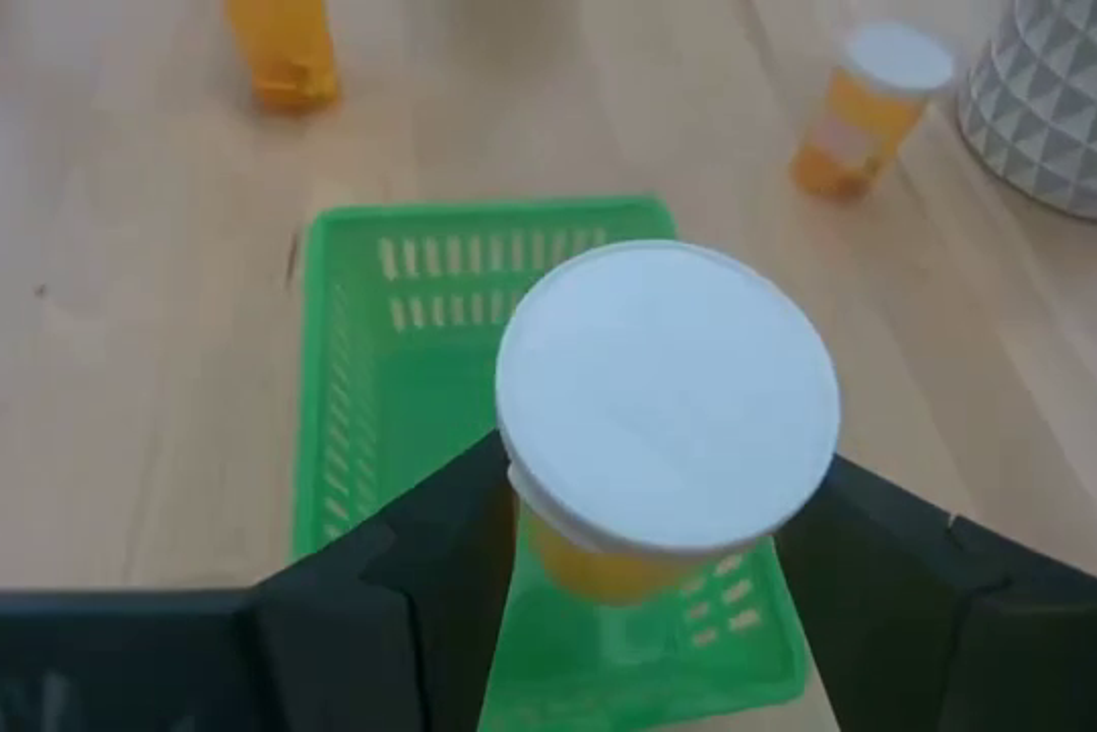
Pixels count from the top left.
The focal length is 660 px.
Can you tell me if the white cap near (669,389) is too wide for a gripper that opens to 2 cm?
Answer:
yes
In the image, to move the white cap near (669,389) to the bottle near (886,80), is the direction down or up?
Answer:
up
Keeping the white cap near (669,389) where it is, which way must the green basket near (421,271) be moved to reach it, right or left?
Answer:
right
